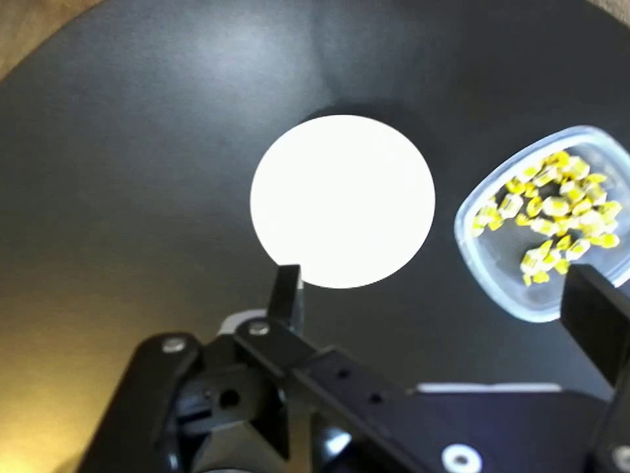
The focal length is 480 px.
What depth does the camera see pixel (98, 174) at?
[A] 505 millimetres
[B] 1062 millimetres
[A]
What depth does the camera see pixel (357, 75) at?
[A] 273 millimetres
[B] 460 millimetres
[B]
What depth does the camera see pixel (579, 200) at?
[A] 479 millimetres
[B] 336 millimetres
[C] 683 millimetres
[A]
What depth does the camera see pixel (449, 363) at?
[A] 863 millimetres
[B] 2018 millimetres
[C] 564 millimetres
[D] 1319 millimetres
[C]
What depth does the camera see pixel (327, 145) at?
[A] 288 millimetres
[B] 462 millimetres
[B]
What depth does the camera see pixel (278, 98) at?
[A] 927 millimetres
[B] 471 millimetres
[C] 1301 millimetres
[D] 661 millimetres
[B]
